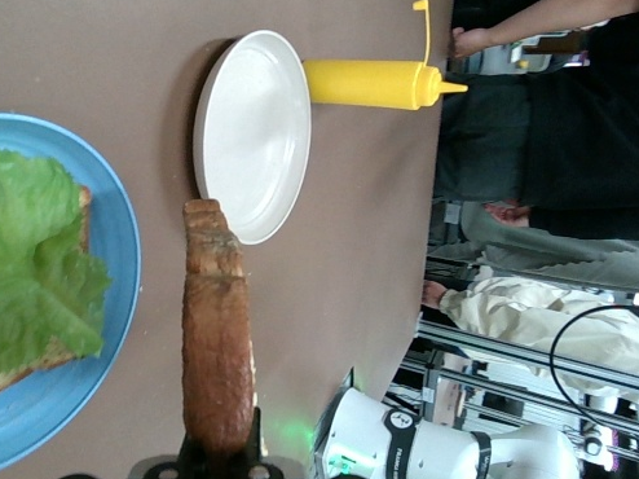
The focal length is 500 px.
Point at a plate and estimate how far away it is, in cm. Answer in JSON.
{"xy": [254, 106], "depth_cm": 49.8}
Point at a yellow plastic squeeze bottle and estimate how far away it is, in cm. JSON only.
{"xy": [409, 84], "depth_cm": 51.3}
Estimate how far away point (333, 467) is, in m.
0.912
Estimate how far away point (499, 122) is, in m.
1.371
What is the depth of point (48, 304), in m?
0.281
